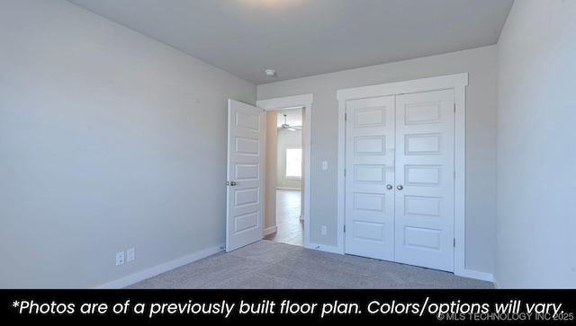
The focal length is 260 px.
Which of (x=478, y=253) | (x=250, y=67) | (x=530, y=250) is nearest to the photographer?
(x=530, y=250)

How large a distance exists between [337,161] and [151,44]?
101 inches

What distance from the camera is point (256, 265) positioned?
311 centimetres

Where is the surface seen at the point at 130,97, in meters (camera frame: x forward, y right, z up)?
(2.57, -1.53, 0.64)

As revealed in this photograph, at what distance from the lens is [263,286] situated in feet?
8.50

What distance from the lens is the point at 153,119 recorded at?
2.77 metres

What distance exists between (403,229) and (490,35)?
7.25 ft

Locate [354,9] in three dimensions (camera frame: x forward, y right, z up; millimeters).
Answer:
(2178, 545, 1267)

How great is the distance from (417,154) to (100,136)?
3.28 meters

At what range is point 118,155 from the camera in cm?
247

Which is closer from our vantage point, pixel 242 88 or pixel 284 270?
pixel 284 270

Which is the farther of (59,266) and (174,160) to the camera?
(174,160)

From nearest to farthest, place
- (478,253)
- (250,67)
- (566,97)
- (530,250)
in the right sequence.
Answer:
(566,97) < (530,250) < (478,253) < (250,67)

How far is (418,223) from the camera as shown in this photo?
3.12 m

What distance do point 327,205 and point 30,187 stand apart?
3.02m

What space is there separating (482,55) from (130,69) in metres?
3.61

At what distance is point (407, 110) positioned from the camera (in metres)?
3.18

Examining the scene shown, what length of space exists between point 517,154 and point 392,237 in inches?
66.5

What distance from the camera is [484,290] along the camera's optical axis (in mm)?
2518

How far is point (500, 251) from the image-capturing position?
2449mm

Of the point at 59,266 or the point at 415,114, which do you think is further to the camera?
the point at 415,114

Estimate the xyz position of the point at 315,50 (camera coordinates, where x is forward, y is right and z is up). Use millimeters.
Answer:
(2961, 307, 1259)

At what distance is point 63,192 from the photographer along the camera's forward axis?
2.11 meters
